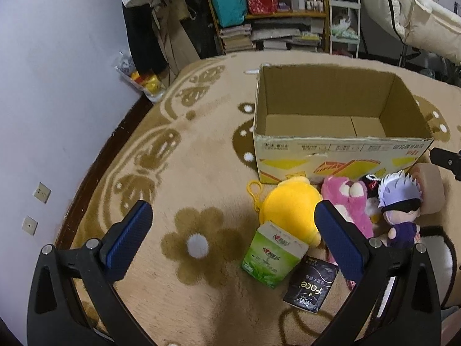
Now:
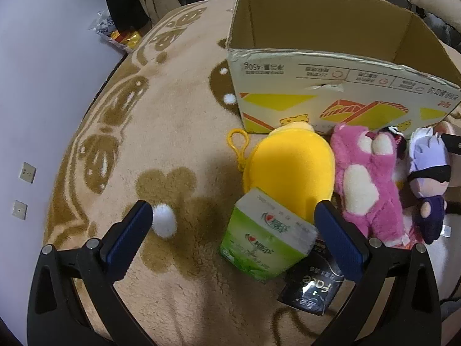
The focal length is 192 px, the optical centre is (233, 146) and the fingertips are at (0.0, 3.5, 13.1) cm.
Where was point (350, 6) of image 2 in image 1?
[343, 78]
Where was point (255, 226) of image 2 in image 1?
[269, 242]
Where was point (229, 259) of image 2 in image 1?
[248, 271]
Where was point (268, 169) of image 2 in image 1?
[277, 209]
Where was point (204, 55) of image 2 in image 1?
[227, 117]
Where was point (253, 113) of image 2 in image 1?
[267, 171]
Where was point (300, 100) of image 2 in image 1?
[299, 163]
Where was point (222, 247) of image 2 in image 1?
[244, 262]
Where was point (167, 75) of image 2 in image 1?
[197, 132]
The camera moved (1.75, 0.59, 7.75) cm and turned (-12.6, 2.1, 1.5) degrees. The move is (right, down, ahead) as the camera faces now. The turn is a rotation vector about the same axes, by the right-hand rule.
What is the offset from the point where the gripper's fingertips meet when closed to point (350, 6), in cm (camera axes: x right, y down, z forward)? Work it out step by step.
Same point in image 1: (343, 78)
Lens distortion: too large to triangulate
Estimated depth ≈ 15.4 cm
Right of the camera ≈ 14.5 cm
Down from the camera ≈ -17.3 cm
Offset = (right, down, depth) − fingertips = (14.5, -17.3, 15.4) − (0.0, 3.5, 13.1) = (14.5, -20.8, 2.3) cm
If I closed now, would that point be between the fingertips? no
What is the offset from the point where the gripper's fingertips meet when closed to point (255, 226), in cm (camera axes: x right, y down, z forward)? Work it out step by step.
Same point in image 1: (269, 242)
Lens distortion: too large to triangulate
Estimated depth ≈ 10.2 cm
Right of the camera ≈ 1.3 cm
Down from the camera ≈ 4.6 cm
Offset = (right, down, depth) − fingertips = (1.3, 4.6, 10.2) − (0.0, 3.5, 13.1) = (1.3, 1.1, -2.9) cm
If I closed now, would that point be between the fingertips? maybe
